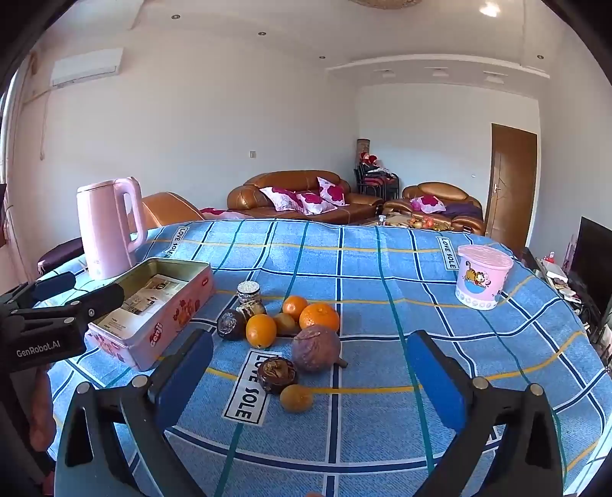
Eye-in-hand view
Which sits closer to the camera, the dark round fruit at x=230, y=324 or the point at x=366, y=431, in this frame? That's the point at x=366, y=431.
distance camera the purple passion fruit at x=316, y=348 Depth: 202 mm.
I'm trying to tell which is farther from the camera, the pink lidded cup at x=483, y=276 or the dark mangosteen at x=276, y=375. The pink lidded cup is farther.
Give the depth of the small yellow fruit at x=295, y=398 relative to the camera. It's about 173 mm away.
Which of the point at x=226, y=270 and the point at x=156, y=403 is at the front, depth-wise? The point at x=156, y=403 is closer.
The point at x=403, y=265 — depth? 432 mm or so.
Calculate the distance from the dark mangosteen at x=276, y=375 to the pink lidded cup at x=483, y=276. roughly 320 mm
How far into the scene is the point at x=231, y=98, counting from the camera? About 2172 mm from the camera.
